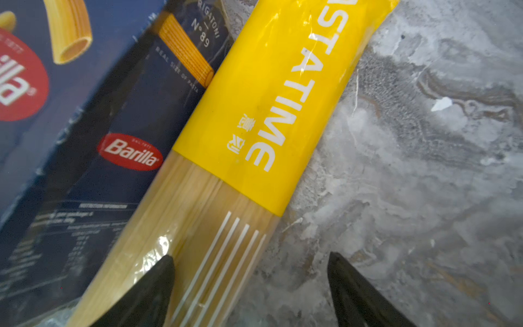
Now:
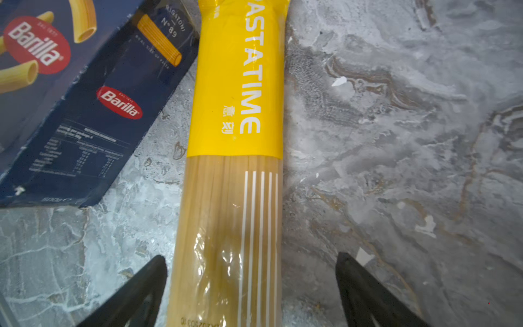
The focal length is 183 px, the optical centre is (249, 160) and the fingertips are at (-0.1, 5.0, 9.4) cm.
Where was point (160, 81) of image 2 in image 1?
[186, 111]
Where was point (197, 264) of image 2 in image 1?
out of view
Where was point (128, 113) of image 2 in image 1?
[145, 164]
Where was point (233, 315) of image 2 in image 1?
out of view
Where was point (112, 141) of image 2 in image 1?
[121, 208]
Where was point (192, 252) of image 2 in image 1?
out of view
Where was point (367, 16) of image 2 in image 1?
[464, 14]
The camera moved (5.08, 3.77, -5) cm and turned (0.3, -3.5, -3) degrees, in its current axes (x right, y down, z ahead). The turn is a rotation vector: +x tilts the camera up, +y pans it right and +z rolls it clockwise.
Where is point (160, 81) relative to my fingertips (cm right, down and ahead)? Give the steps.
Match in image 1: (186, 111)
Lens distortion: small
Without the rotation = (186, 111) rotated by (-0.3, 3.5, 3) degrees = (201, 110)
Disparity in x = 201 - 160 = 41 px
Pixels from centre = 201 - 249 = -48 px
Depth = (focal length × move right - pixels from centre × move ahead) / disparity = (183 × 5.08 - (-48) × (-5)) / 41 = (929.64 - 240) / 41 = 689.64 / 41 = 16.8 cm
Right of the camera ≈ -8.1 cm
Down from the camera ≈ -6.8 cm
Offset = (right, down, depth) - fingertips = (-8.1, -6.8, 16.8) - (-0.1, 5.0, 9.4) = (-8.0, -11.8, 7.4) cm
If I closed now, would that point be between the fingertips? no
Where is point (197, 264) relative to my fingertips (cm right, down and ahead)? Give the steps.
Match in image 1: out of view, so can't triangulate
Depth ≈ 10.9 cm
Right of the camera ≈ -3.1 cm
Down from the camera ≈ 5.8 cm
Offset = (right, down, depth) - fingertips = (-3.1, 5.8, 10.9) - (-0.1, 5.0, 9.4) = (-3.0, 0.8, 1.5) cm
If I closed now, would that point be between the fingertips? maybe
